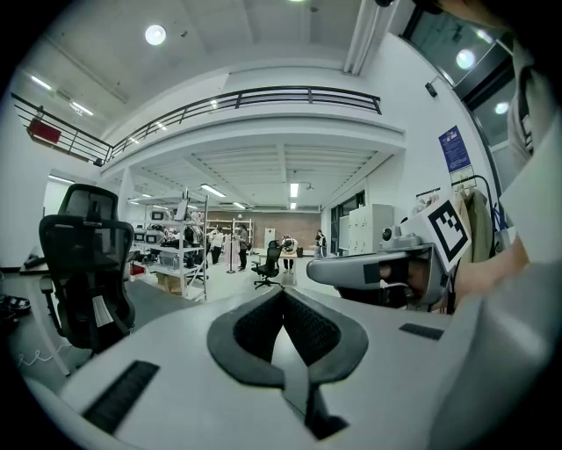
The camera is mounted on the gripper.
Operator: How far into the scene is pixel column 251, row 277, counting from the camera in feet? Answer in JSON.
Robot: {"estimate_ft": 12.1}
Operator: Please compare pixel column 248, row 273 and pixel column 322, row 130 and say which is nearer to the camera. Answer in JSON.
Robot: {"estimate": "pixel column 322, row 130"}
Operator: Ranking pixel column 175, row 142 and pixel column 233, row 153 by distance from the camera, which comes out farther? Answer in JSON.
Robot: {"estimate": "pixel column 233, row 153"}
